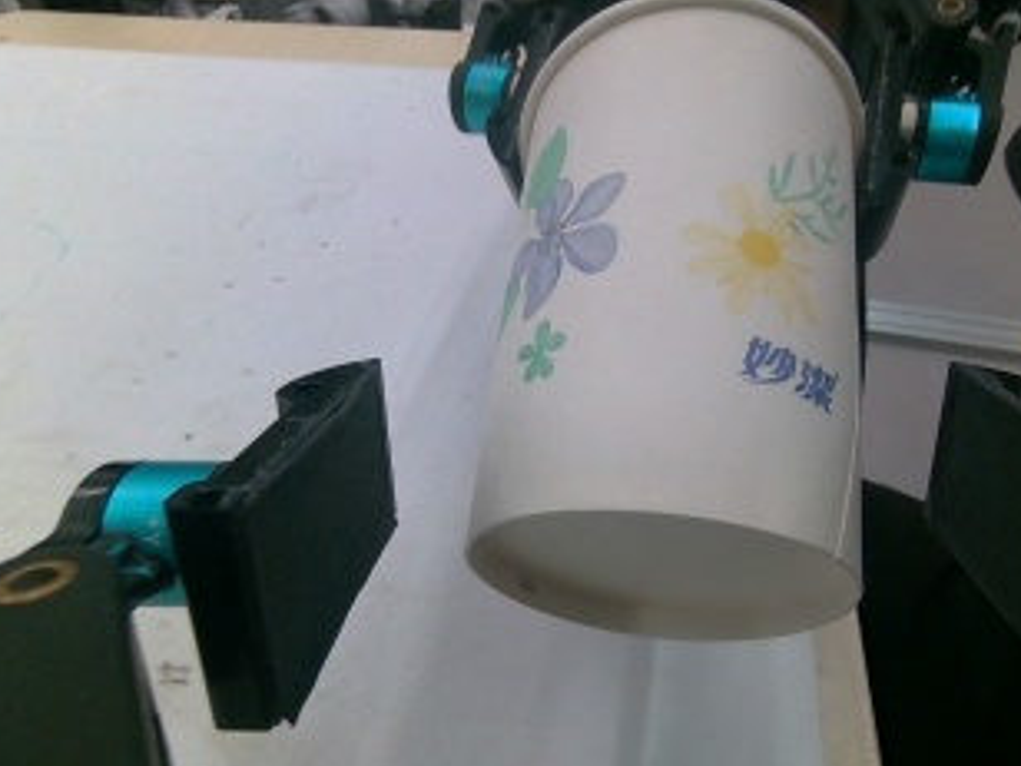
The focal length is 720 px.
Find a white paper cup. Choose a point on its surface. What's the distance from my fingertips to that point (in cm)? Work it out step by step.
Where the fingertips would meet: at (658, 441), depth ≈ 11.4 cm
White paper cup: at (674, 329), depth ≈ 7.8 cm
Forward = object depth − fingertip depth = 7.8 − 11.4 = -3.6 cm
Right of the fingertips ≈ -0.1 cm
Down from the fingertips ≈ -1.4 cm
Straight-line distance = √(forward² + right² + down²) = √((-3.6)² + (-0.1)² + (-1.4)²) = 3.9 cm
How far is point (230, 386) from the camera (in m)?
0.25
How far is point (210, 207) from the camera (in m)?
0.33
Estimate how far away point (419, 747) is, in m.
0.17
